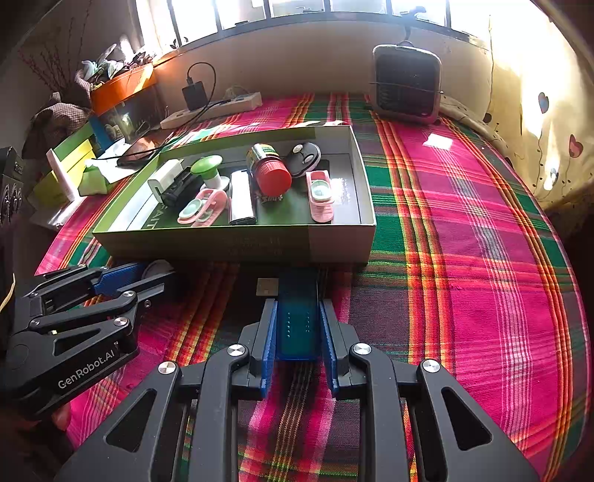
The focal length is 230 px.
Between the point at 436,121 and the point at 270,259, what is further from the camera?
the point at 436,121

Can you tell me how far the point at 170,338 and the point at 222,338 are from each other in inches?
1.51

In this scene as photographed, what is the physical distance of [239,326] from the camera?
0.13 metres

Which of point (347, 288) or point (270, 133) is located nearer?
point (347, 288)

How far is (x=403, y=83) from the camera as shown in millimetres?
253

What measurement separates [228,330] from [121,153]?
16.45 inches

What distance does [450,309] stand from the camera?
0.12 meters

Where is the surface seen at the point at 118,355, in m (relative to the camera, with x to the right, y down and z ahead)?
(-0.073, 0.044, 0.066)

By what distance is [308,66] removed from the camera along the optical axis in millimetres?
413

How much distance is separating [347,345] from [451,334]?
0.253 ft

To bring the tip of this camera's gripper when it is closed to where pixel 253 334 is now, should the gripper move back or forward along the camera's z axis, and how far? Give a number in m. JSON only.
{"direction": "back", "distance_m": 0.040}

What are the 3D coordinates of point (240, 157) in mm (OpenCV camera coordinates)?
(-64, -105, 244)

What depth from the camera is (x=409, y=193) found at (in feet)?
0.61

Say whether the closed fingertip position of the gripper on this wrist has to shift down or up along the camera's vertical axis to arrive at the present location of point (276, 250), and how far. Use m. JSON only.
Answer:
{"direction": "up", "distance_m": 0.035}

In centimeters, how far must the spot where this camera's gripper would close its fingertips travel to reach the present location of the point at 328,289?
2.4

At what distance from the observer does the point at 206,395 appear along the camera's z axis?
0.179 ft

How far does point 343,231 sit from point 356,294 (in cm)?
4.0

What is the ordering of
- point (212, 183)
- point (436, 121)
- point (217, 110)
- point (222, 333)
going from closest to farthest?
point (222, 333) → point (212, 183) → point (436, 121) → point (217, 110)

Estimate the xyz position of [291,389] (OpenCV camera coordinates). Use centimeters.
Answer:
(-0.2, 7.3, 10.3)

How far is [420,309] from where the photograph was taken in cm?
12.0

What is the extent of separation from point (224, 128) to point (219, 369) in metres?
0.39

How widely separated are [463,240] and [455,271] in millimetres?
34

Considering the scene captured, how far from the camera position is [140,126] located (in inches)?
19.53

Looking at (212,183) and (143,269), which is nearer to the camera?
(143,269)

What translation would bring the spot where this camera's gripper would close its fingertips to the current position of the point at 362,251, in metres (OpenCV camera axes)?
(0.040, -0.035, 0.007)

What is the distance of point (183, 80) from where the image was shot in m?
0.47

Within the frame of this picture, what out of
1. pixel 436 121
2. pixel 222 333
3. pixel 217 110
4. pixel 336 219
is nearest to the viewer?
pixel 222 333
